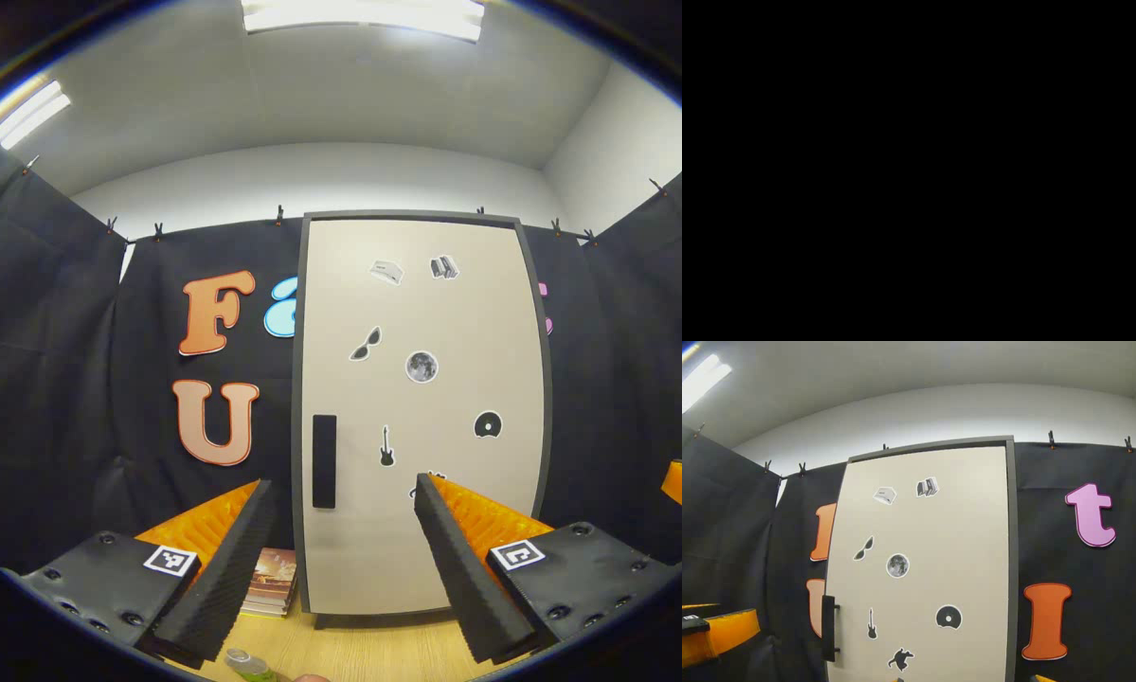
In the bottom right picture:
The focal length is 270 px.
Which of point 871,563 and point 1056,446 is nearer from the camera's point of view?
point 871,563

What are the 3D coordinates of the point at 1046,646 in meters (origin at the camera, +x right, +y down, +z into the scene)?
(0.451, 0.505, 0.660)

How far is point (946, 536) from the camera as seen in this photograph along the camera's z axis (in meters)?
0.422

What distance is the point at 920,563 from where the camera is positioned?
0.422 m

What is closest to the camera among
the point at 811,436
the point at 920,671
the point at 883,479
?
the point at 920,671

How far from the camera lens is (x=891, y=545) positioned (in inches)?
17.97

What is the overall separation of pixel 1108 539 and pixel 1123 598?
0.858 feet

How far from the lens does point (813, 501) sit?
1.048m

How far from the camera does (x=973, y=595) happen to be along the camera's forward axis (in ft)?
1.195

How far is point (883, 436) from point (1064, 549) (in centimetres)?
137.0

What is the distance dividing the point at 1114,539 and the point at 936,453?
775mm

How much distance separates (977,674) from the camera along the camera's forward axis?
30.7 cm

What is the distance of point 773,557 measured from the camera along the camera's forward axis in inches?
36.24

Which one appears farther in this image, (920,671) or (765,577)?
(765,577)

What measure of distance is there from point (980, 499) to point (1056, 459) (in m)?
0.731

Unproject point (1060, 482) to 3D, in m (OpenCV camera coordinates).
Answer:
(0.573, -0.153, 0.880)

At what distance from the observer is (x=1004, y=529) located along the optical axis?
0.387m

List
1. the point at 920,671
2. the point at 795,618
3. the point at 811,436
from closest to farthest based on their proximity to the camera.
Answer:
the point at 920,671
the point at 795,618
the point at 811,436

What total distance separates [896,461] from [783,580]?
69.6 cm

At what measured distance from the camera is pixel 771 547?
36.99 inches

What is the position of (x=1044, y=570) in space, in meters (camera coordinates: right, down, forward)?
(0.460, 0.218, 0.773)

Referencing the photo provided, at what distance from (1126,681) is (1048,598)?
535mm

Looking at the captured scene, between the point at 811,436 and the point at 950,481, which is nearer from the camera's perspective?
the point at 950,481
